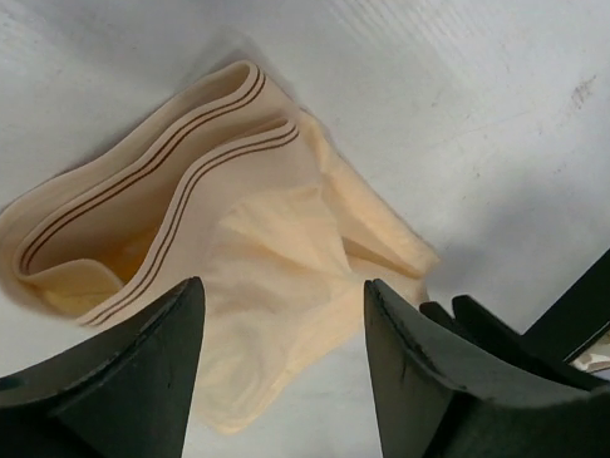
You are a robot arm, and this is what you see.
> Horizontally speaking, is the cloth at (227,190) right of the tool tip? (Y/N)
N
> From where this photo was taken, how far away is the cloth at (227,190), in m?
The depth at the cloth at (227,190) is 0.205 metres.
